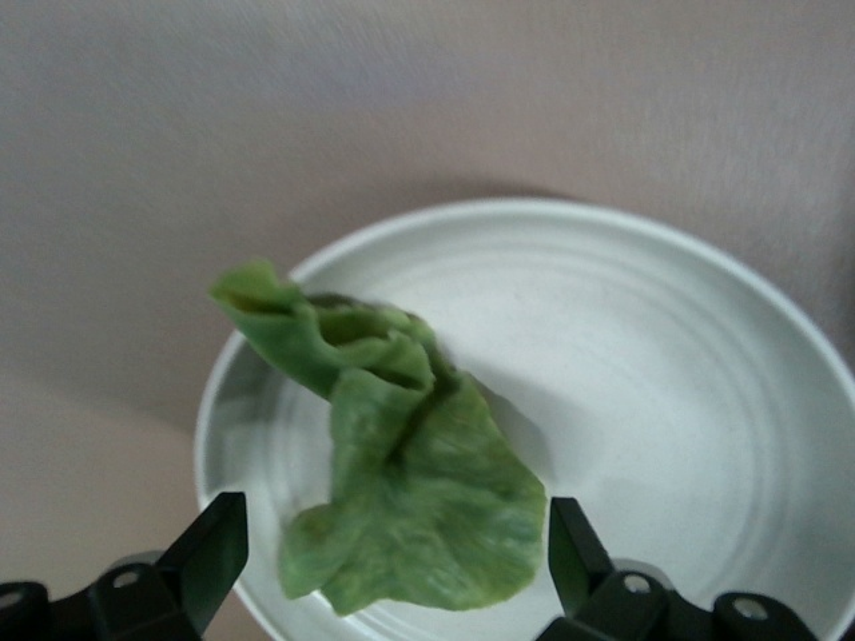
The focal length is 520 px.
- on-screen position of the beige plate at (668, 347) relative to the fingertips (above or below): above
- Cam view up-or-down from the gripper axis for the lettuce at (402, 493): up
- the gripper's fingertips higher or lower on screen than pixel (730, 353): lower
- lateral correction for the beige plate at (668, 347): right
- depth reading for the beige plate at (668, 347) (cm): 14
